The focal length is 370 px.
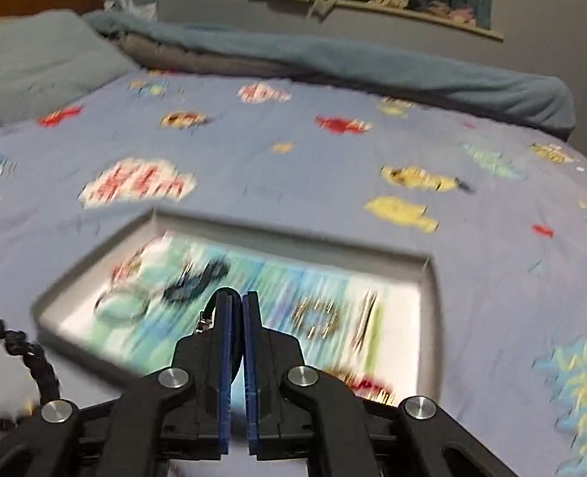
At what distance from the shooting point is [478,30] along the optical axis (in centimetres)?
181.7

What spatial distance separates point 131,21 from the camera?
1.168 metres

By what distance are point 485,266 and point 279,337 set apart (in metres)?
0.356

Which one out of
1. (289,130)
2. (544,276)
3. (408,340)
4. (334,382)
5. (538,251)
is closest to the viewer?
(334,382)

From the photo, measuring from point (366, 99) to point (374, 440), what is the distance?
3.573 ft

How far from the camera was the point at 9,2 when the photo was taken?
902 millimetres

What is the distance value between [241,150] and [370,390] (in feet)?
1.557

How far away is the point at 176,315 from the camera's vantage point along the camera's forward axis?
29.4cm

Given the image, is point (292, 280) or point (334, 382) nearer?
point (334, 382)

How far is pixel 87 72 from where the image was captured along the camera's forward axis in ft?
3.028

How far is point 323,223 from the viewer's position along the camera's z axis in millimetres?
435

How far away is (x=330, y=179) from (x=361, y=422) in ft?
1.625

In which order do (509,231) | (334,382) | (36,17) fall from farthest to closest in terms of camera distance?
(36,17)
(509,231)
(334,382)

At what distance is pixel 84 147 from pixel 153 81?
1.622 ft

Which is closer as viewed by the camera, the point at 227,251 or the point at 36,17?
the point at 227,251

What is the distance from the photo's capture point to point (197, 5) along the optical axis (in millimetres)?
2051

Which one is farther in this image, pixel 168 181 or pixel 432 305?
pixel 168 181

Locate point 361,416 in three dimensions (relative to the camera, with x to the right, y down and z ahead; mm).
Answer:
(15, 37, 71)

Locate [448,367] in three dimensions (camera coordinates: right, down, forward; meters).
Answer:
(0.124, 0.100, 0.262)

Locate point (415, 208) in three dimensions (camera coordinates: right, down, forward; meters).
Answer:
(0.166, -0.038, 0.485)

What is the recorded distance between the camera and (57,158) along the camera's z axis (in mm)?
529

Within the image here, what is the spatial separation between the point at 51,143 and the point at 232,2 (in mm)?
1973

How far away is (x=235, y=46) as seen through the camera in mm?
1127
